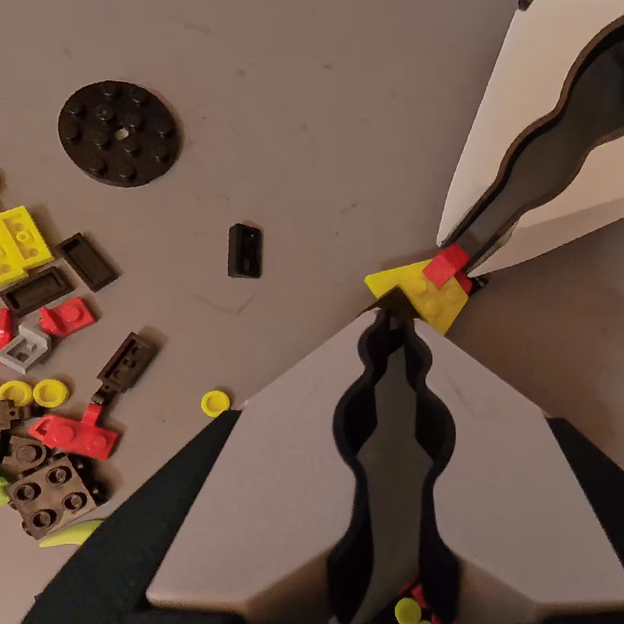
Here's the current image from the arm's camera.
Prompt: need distance the black round plate near column 119, row 134 to the yellow wedge plate near column 415, row 290
Answer in centimetres.
Response: The Euclidean distance from the black round plate near column 119, row 134 to the yellow wedge plate near column 415, row 290 measures 10.2 centimeters.

Prompt: I want to know how far the black round plate near column 119, row 134 is from the camera. Answer in centimetres.
Response: From where the picture was taken, the black round plate near column 119, row 134 is about 17.5 centimeters away.

Prompt: The small black tile near column 245, row 251 from the surface at column 100, row 306, distance, in centimetres?
Response: Straight-line distance, the small black tile near column 245, row 251 to the surface at column 100, row 306: 4.5 centimeters.

Prompt: Would you say the small black tile near column 245, row 251 lies more than 25 centimeters from where the camera is?
Response: No.

Prompt: Next: the surface at column 475, row 0 or the yellow wedge plate near column 415, row 290, which is closer to the camera?
Response: Between the surface at column 475, row 0 and the yellow wedge plate near column 415, row 290, the one more in the foreground is the yellow wedge plate near column 415, row 290.

Prompt: distance the surface at column 562, row 581 and the surface at column 557, row 547
Answer in centimetres.
Response: Straight-line distance, the surface at column 562, row 581 to the surface at column 557, row 547: 0.5 centimeters.

